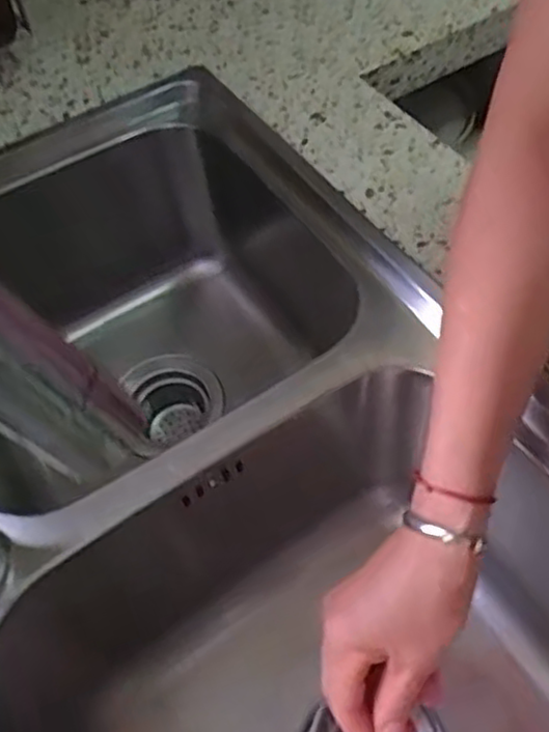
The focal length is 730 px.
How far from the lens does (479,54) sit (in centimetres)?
71.9

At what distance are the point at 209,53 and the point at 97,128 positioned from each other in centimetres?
14.2

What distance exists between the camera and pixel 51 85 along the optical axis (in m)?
0.68

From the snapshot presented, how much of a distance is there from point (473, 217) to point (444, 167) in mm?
241

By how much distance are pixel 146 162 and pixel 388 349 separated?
12.16 inches

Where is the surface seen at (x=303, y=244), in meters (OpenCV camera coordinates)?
(0.033, -0.138, 0.813)

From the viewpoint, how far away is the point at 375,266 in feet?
1.69

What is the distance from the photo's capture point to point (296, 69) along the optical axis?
662 millimetres

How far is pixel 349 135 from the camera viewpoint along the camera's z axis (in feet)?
1.99

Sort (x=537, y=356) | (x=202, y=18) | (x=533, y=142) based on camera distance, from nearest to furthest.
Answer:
1. (x=533, y=142)
2. (x=537, y=356)
3. (x=202, y=18)

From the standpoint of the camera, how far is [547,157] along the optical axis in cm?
33.2

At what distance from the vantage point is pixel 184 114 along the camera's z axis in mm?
648

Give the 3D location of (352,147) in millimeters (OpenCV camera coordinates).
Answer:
(65, -184, 598)

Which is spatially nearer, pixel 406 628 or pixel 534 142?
pixel 534 142

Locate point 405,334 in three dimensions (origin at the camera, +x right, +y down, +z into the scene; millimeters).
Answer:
(89, -22, 495)

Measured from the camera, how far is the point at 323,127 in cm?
61.6

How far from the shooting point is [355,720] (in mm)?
403

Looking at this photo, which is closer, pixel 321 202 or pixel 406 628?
pixel 406 628

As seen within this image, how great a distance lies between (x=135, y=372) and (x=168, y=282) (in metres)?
0.10

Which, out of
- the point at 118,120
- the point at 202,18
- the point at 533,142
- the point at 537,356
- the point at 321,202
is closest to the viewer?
the point at 533,142

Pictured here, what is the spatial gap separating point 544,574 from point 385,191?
336mm

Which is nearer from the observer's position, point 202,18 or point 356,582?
point 356,582

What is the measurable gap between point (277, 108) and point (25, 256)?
26.4 cm
